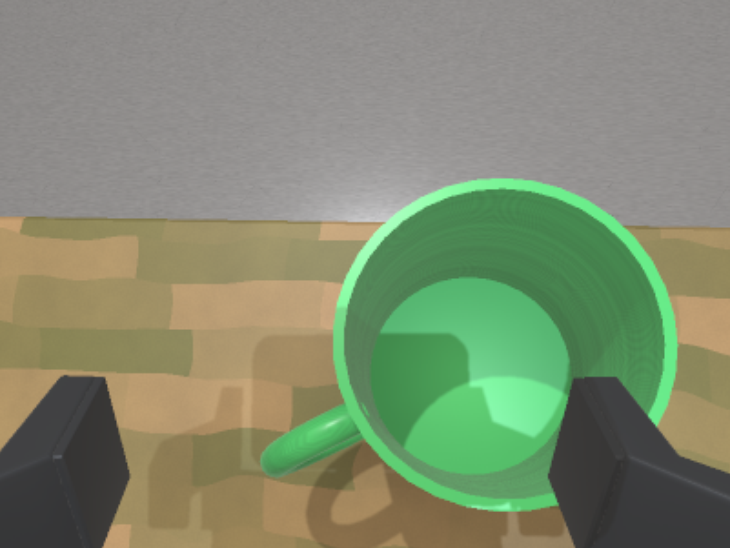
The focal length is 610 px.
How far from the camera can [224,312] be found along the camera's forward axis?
10.57 inches

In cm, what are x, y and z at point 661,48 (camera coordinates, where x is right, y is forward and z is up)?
(50.1, 110.2, 37.7)

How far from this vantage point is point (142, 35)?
47.19 inches

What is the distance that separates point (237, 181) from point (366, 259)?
3.215 ft

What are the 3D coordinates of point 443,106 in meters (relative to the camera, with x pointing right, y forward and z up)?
(0.134, 1.109, 0.287)

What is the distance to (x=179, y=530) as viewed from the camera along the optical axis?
246 millimetres

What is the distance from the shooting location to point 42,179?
1140 millimetres

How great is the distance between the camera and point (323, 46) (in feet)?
3.803

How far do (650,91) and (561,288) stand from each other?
1003 millimetres

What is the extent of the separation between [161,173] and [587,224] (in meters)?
1.058

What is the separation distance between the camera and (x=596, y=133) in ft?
3.518

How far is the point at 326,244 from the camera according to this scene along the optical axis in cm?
27.3

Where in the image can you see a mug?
(486, 339)

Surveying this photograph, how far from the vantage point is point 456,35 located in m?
1.142
